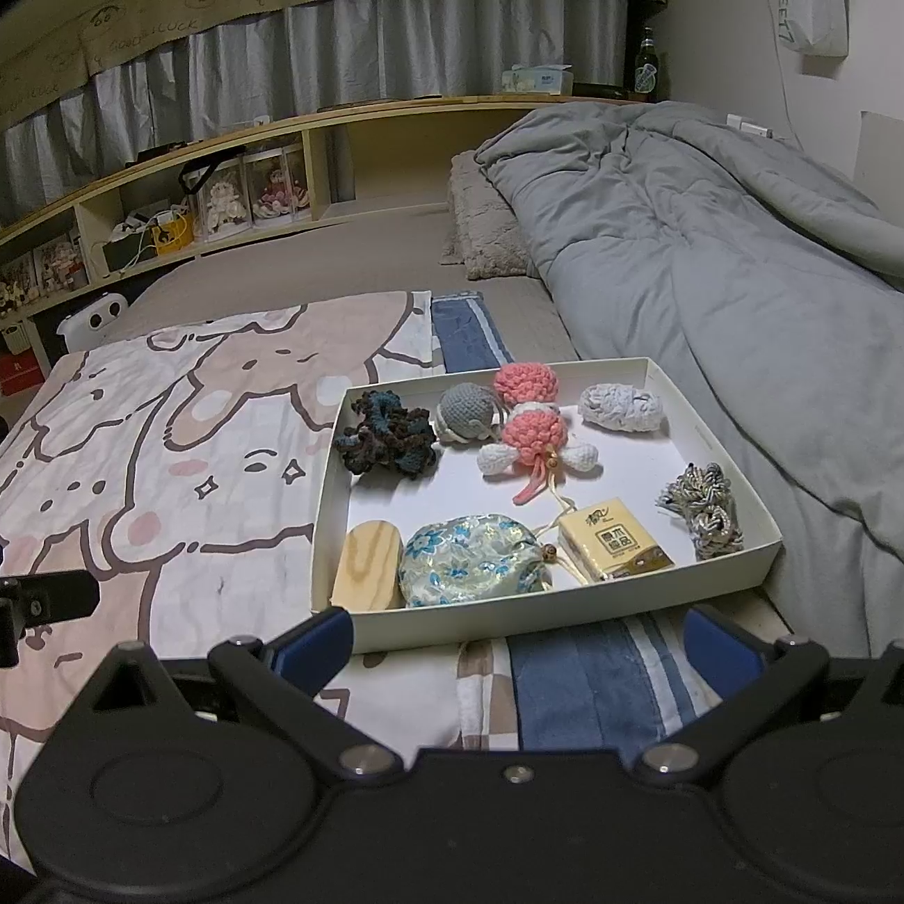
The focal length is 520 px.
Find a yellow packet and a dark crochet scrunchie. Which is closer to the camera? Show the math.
Yellow packet: pixel (613, 546), depth ≈ 35.1 cm
Dark crochet scrunchie: pixel (385, 443), depth ≈ 41.6 cm
Comparison: 35.1 < 41.6
Closer to the camera: yellow packet
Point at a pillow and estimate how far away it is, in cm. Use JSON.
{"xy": [483, 222], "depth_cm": 87.6}
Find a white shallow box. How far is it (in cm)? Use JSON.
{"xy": [733, 564], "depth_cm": 32.2}
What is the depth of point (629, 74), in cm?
117.4
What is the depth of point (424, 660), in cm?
31.0
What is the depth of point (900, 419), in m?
0.299
